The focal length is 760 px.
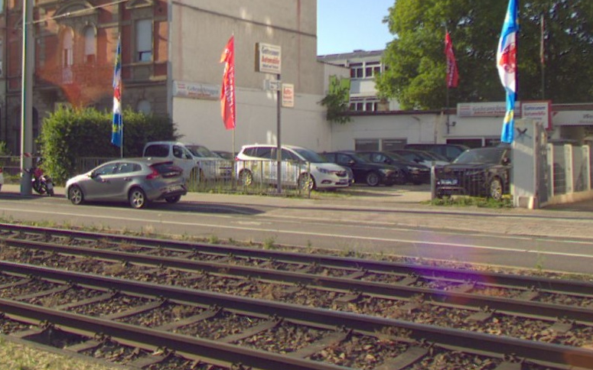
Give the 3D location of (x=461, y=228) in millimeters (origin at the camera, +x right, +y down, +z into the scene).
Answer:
(3638, 945, 18320)

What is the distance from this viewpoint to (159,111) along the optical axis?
3568 centimetres

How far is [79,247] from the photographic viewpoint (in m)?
10.4

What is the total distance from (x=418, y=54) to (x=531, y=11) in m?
15.4

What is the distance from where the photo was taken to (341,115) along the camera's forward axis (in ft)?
157

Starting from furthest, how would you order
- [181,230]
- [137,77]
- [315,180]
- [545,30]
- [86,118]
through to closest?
[545,30] > [137,77] > [86,118] > [315,180] > [181,230]

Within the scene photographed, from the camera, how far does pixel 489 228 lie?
18.4 m

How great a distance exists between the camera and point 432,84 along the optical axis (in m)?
57.1

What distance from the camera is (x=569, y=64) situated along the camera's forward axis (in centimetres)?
6295

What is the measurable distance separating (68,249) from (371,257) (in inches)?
166

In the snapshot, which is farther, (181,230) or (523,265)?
(181,230)

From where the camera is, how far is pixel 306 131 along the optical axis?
46185mm

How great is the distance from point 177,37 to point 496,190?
1818cm

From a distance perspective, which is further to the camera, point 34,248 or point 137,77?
point 137,77

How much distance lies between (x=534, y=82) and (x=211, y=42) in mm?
33713

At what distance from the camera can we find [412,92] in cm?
5839

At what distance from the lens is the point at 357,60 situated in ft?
251

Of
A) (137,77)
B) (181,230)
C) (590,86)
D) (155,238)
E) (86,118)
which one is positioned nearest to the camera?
(155,238)

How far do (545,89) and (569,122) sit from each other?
22087mm

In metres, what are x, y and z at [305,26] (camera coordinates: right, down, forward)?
(0.49, -9.25, 46.06)

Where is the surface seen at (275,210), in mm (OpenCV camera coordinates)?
(-670, 706, 22321)

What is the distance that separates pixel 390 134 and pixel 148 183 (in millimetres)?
26798
